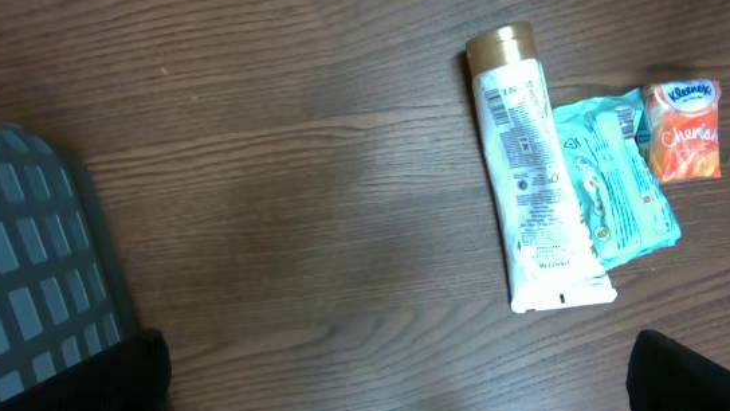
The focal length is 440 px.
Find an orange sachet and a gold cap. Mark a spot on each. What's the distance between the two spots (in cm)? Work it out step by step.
Orange sachet: at (679, 147), depth ≈ 31.2 cm
Gold cap: at (501, 46), depth ≈ 29.5 cm
Gap across the image ≈ 14.9 cm
Depth gap = 31.2 - 29.5 = 1.7 cm
Total distance = √(gap across the image² + depth gap²) = √(14.9² + 1.7²) = 15.0 cm
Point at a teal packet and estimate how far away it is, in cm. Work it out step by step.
Location: (628, 216)
Edge pixels: (594, 98), (641, 255)
Apparent span = √((641 - 594)² + (255 - 98)²) = 164 px
True span ≈ 12.2 cm
Depth = focal length × true span / apparent span = 440 × 12.2 / 164 = 32.7 cm
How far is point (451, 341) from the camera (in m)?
0.35
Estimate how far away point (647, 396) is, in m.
0.08
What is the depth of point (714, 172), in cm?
31.7
